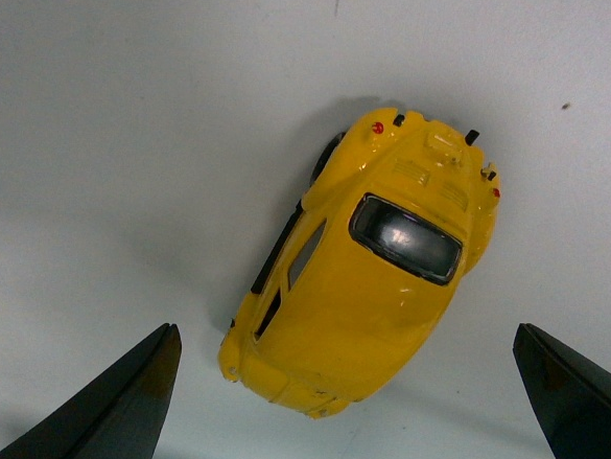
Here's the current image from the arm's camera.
The surface at x=30, y=183 or the yellow beetle toy seen at x=371, y=278, farther from camera?
The surface at x=30, y=183
Could you check if the surface at x=373, y=340 is closer to the camera than 2 inches?
Nope
hey which is further back, the surface at x=130, y=283 or the surface at x=316, y=99
The surface at x=130, y=283
If I drew a straight line from the surface at x=30, y=183 to the yellow beetle toy seen at x=371, y=278, how long would it be (inches)? Round it.
5 inches
Estimate the camera's range to the surface at x=158, y=254. [inches] Round it.
6 inches
Give me the range from the camera to the surface at x=410, y=324. [inches] Round it.
4 inches
What's the depth of the surface at x=296, y=58 in this frame (inches)? Round it.
4 inches
How far apart, point to point, are the surface at x=373, y=340 and the surface at x=296, y=58 (inches)? Round it.
3 inches
